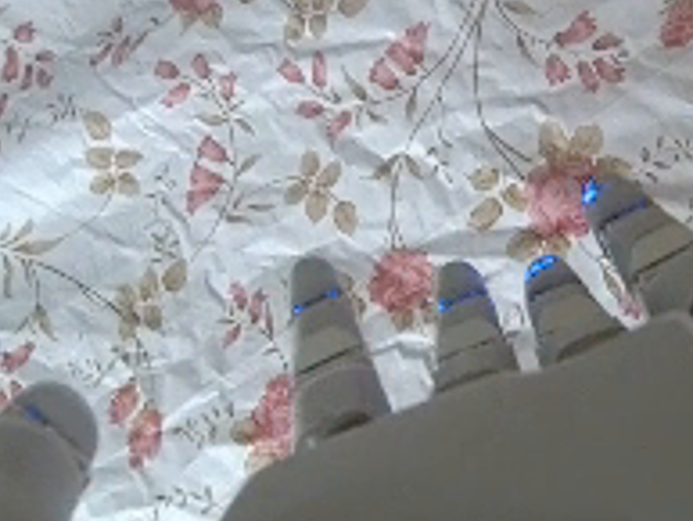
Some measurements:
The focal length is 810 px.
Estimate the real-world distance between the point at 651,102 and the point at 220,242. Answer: about 330 mm
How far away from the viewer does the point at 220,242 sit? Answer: about 626 mm
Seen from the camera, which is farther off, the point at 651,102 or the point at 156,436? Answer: the point at 156,436
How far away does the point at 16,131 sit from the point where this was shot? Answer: about 687 mm
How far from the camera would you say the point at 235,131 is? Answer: about 625 mm
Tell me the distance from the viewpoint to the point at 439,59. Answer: about 572 mm
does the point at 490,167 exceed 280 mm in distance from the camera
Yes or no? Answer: yes
